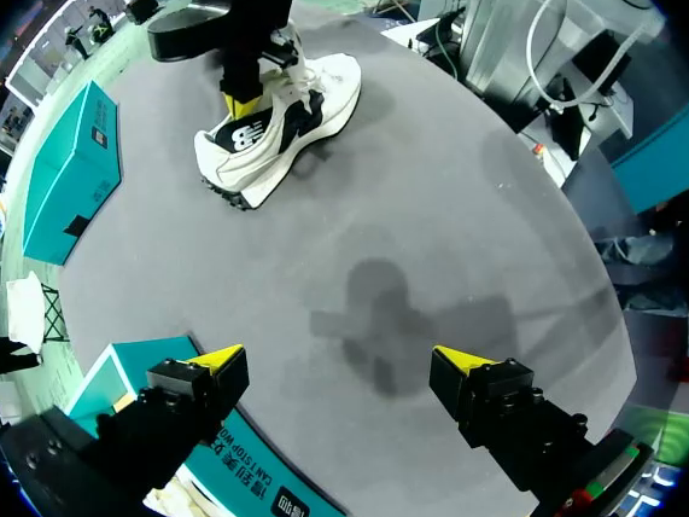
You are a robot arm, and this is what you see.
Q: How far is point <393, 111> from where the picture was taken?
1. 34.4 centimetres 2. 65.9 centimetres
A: 1
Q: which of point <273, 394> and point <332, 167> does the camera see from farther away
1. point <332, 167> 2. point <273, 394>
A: 1
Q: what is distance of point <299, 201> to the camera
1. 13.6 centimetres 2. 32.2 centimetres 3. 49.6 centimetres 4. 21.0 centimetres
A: 2
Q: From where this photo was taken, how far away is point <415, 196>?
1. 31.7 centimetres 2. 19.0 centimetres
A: 1
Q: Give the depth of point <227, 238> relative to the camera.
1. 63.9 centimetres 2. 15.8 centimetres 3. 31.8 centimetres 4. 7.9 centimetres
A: 3
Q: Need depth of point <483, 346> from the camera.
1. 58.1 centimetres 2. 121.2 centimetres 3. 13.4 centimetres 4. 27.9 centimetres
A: 4
